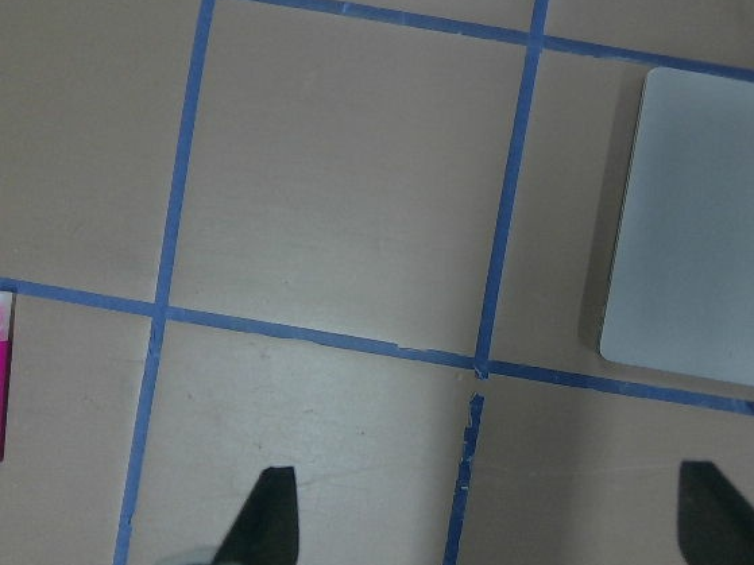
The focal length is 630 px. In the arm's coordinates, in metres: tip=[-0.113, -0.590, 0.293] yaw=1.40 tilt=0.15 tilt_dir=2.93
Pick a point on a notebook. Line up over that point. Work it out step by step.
Notebook: pixel (729, 223)
Where the gripper would land: (453, 346)
Gap right in the picture ≈ 0.199 m
Gap up in the picture ≈ 0.087 m
Picture right, in the arm's axes = (cos(yaw), sin(yaw)) = (cos(1.40), sin(1.40)) = (0.170, 0.985)
Picture up, in the arm's axes = (-sin(yaw), cos(yaw)) = (-0.985, 0.170)
Move = gap right * picture right + gap up * picture up = 0.199 * (0.170, 0.985) + 0.087 * (-0.985, 0.170) = (-0.052, 0.211) m
Goal = tip + move = (-0.113, -0.590) + (-0.052, 0.211) = (-0.165, -0.379) m
Distance to move = sqrt((-0.052)^2 + 0.211^2) = 0.217 m
Lined up before moving (within 0.02 m)? 0.217 >= 0.02, so no
